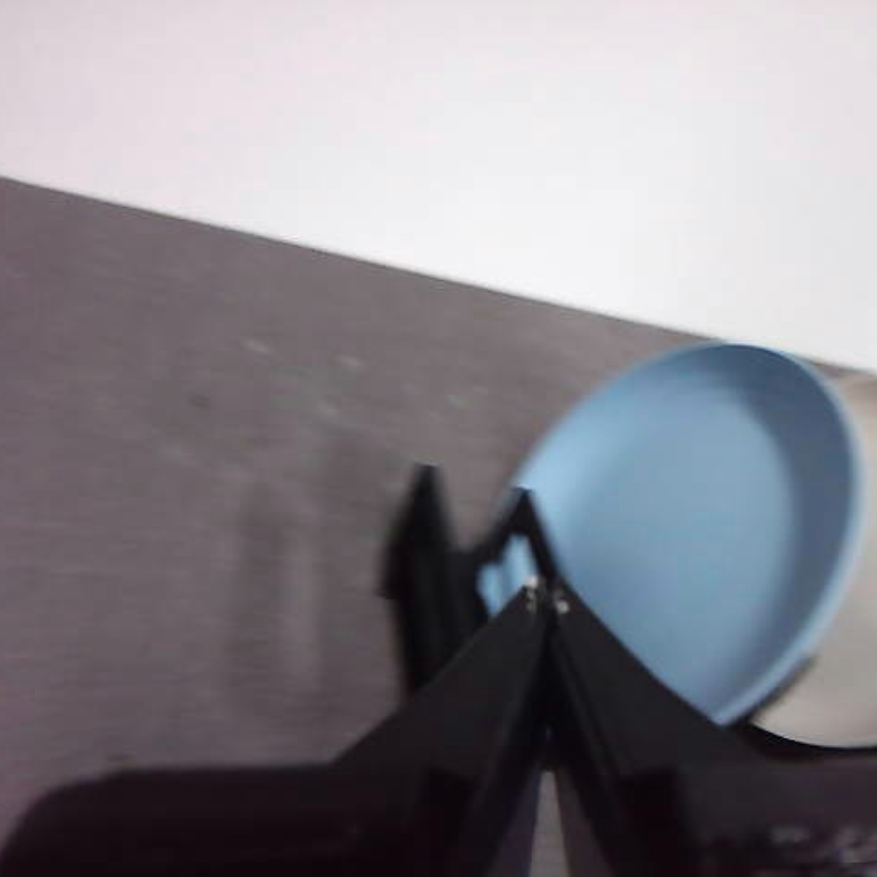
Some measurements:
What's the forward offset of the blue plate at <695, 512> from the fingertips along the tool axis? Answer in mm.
249

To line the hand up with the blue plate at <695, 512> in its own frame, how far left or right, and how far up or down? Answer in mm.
right 73, down 102

